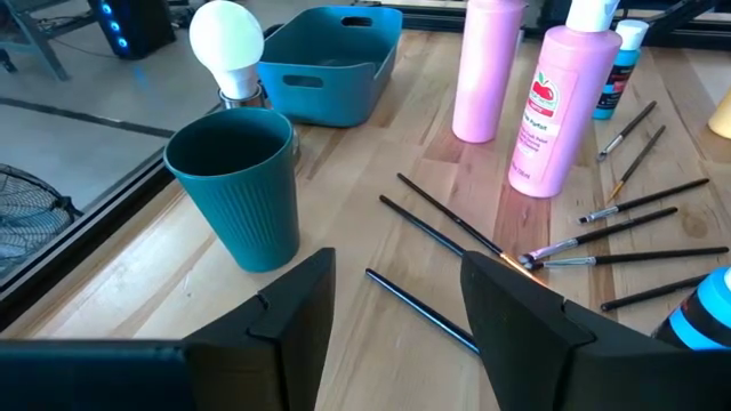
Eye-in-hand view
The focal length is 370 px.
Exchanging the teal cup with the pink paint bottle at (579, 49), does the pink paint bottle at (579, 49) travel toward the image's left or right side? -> Left
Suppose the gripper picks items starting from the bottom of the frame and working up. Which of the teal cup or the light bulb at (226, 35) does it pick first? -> The teal cup
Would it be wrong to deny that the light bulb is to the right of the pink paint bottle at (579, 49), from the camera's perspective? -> No
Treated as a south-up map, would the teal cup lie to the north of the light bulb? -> Yes
